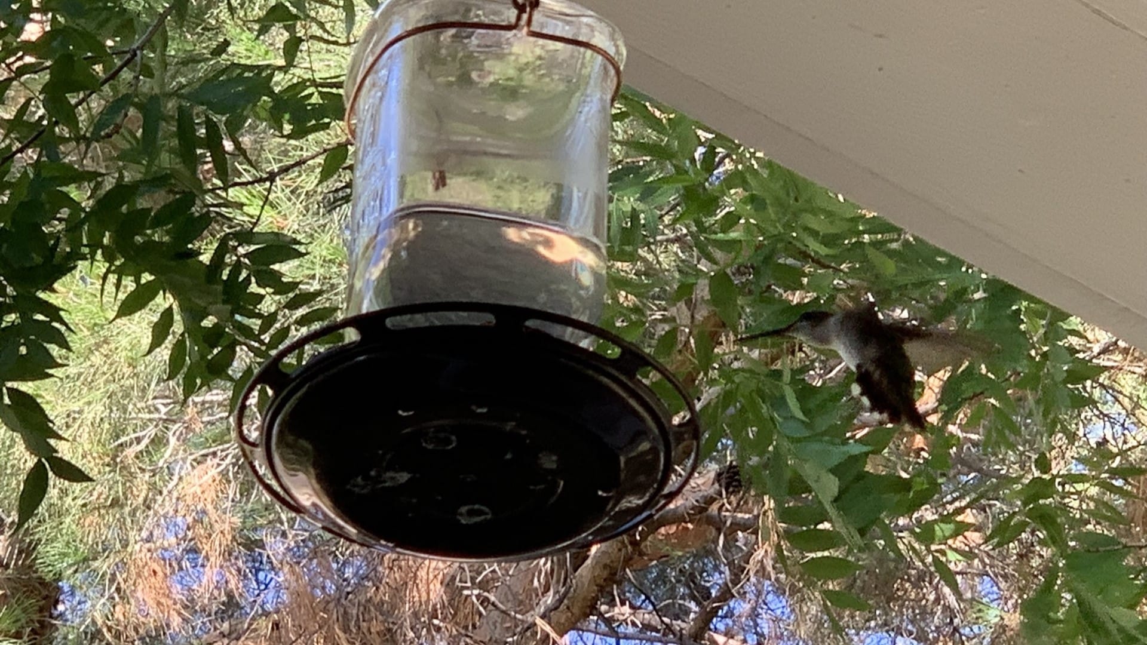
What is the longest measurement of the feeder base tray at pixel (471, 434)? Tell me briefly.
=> About 190 mm.
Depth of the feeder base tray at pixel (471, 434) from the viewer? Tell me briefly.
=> 790 mm or so.
